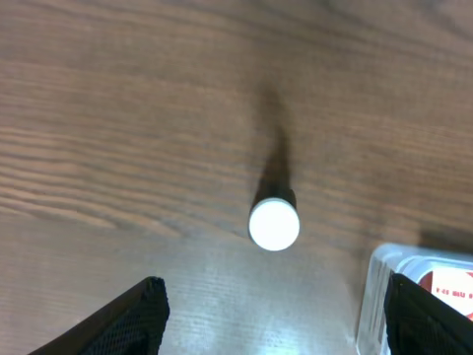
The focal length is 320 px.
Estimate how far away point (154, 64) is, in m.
0.298
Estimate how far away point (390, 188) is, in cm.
30.2
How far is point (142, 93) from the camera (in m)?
0.298
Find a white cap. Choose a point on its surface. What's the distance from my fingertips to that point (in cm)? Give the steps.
Where the fingertips would meet: pixel (265, 291), depth ≈ 9.5 cm
White cap: pixel (273, 220), depth ≈ 18.7 cm
Forward = object depth − fingertip depth = 18.7 − 9.5 = 9.2 cm
Right of the fingertips ≈ 0.4 cm
Down from the fingertips ≈ -0.9 cm
Straight-line distance = √(forward² + right² + down²) = √(9.2² + 0.4² + (-0.9)²) = 9.3 cm
